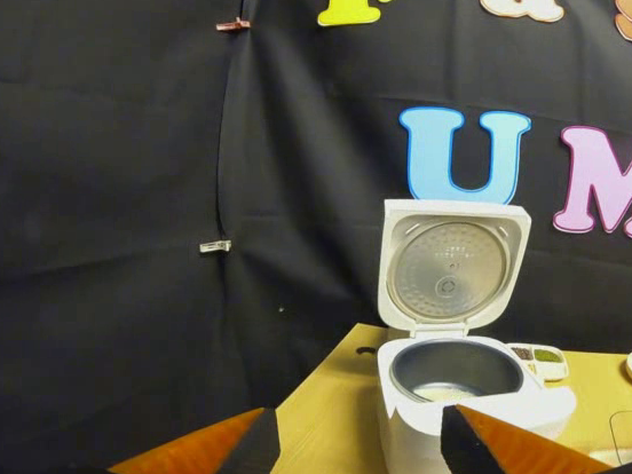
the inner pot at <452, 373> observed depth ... 57.0 centimetres
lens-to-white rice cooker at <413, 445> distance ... 34.0 centimetres
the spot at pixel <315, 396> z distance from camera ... 65.8 centimetres
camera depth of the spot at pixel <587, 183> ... 70.8 centimetres
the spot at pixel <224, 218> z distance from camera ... 104.0 centimetres
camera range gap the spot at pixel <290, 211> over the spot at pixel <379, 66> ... 17.3 centimetres
